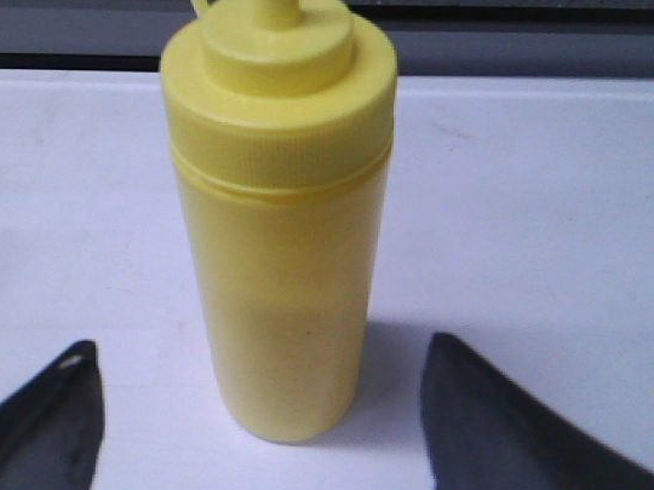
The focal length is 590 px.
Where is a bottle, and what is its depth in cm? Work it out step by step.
Position in the image: (281, 222)
Edges: (181, 192), (384, 192)
Span in pixels = 384 - 181 = 203 px
Actual span ≈ 5.3 cm
Distance = focal length × actual span / span in pixels = 590 × 5.3 / 203 = 15.4 cm
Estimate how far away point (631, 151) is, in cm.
35.6
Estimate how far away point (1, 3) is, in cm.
41.8
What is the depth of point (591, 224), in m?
0.316
